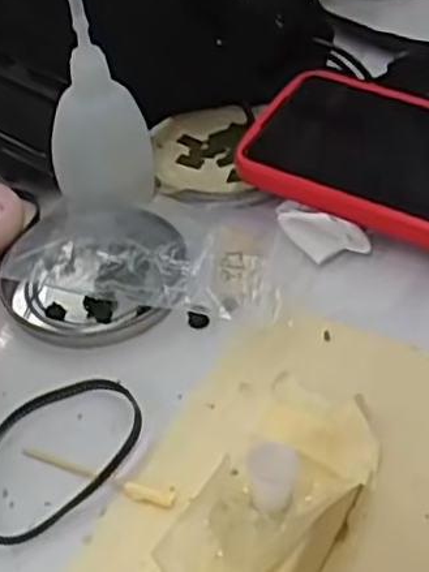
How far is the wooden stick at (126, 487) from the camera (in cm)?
29.2
